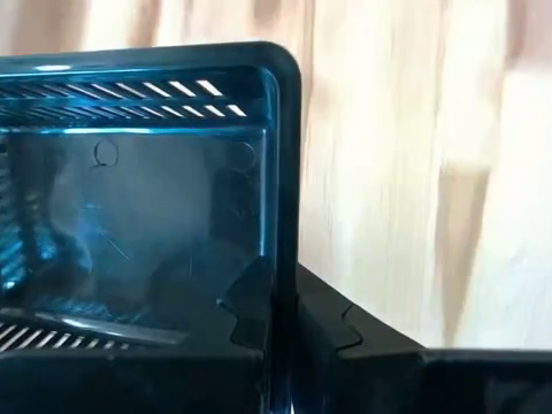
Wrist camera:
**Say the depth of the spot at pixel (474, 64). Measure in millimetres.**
247 millimetres.

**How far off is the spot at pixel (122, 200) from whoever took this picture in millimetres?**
174 millimetres.

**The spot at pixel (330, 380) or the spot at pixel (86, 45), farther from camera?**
The spot at pixel (86, 45).

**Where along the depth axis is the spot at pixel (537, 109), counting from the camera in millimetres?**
249 millimetres.

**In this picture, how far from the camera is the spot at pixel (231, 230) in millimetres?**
162 millimetres.

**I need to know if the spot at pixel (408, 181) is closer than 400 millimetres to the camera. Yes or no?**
Yes.

